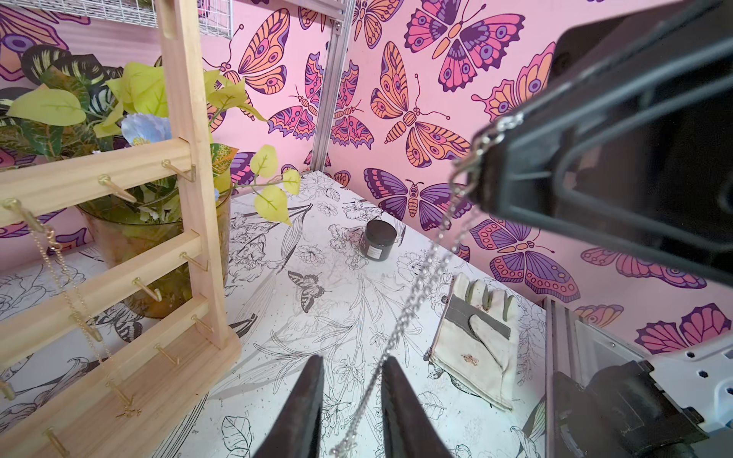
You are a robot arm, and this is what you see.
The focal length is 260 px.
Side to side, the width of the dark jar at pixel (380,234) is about 2.6 inches.
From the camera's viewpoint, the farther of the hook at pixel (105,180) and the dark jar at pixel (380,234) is the dark jar.
